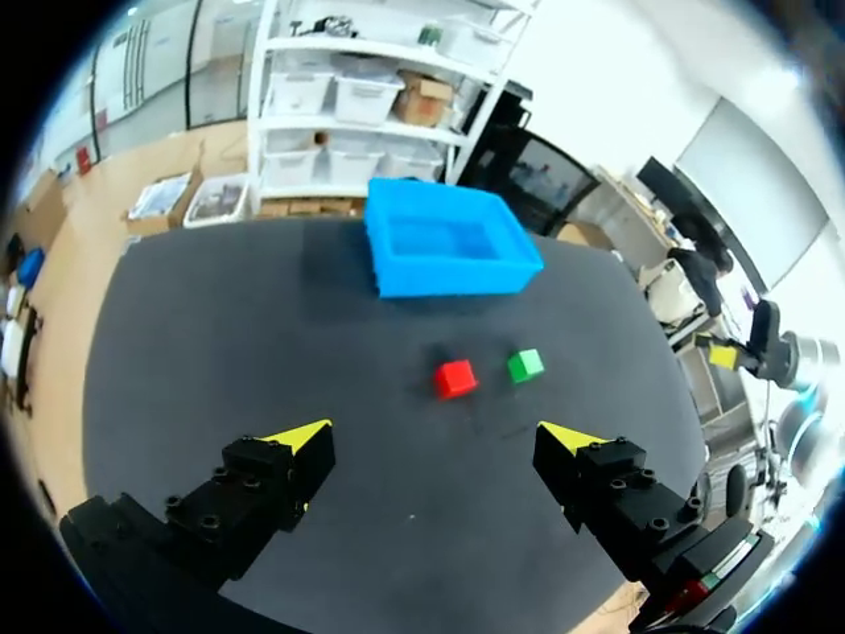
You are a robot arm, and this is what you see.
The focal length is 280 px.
how far between the blue plastic box near x=441, y=238 and the green cube near x=526, y=363
Reply in plain English. Answer: The vector from the blue plastic box near x=441, y=238 to the green cube near x=526, y=363 has a length of 23.4cm.
Is the blue plastic box farther from the camera than the red cube near x=456, y=382, or is it the other way around? Reply in plain English. Answer: Comparing how far the blue plastic box and the red cube near x=456, y=382 are from the camera, the farther is the blue plastic box.
Teleop here, how wide is the red cube near x=456, y=382 so I can set the jaws? Reply in plain English. Answer: In reality, the red cube near x=456, y=382 is 4.0cm wide.
Say the depth of the green cube near x=526, y=363. Reply in plain English. Answer: The camera sees the green cube near x=526, y=363 at a depth of 31.8cm.
